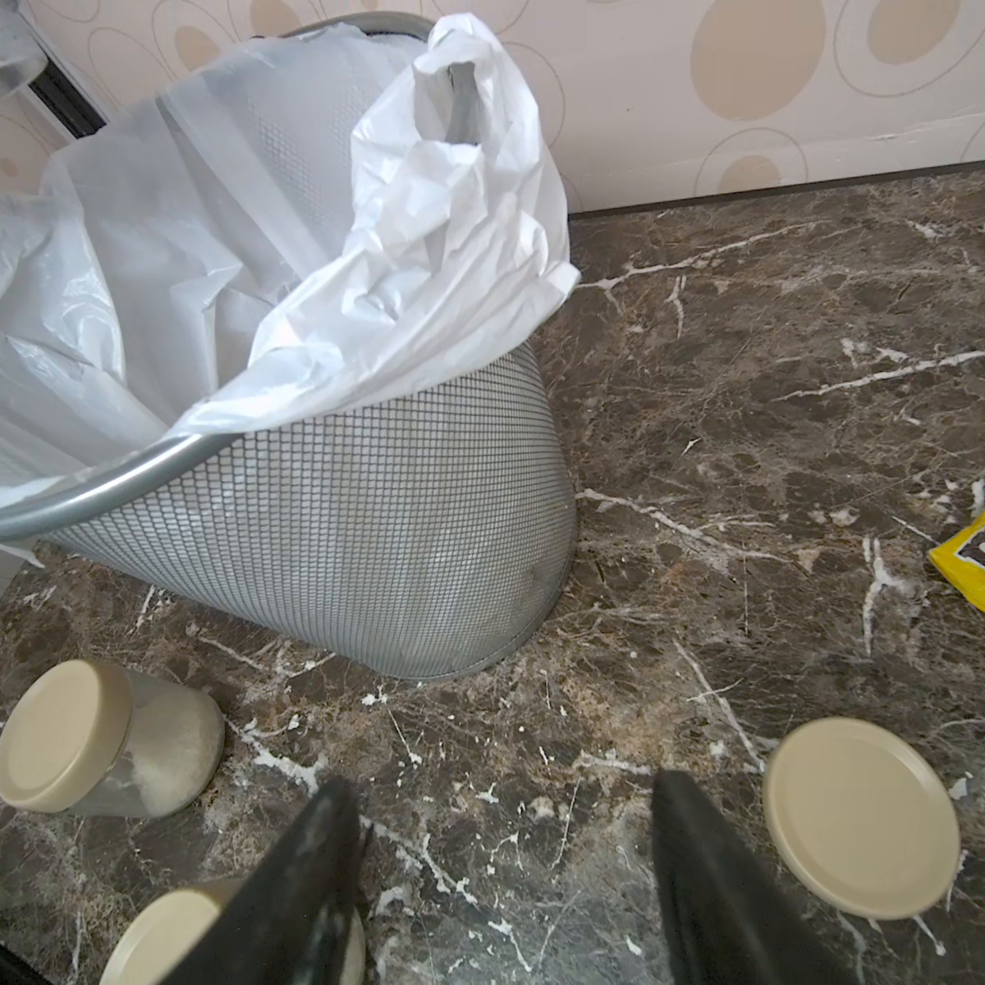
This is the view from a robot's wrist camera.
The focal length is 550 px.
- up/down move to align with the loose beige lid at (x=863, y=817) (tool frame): down: 17 centimeters
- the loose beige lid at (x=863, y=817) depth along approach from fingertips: 11 centimeters
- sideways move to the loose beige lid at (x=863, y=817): right: 17 centimeters
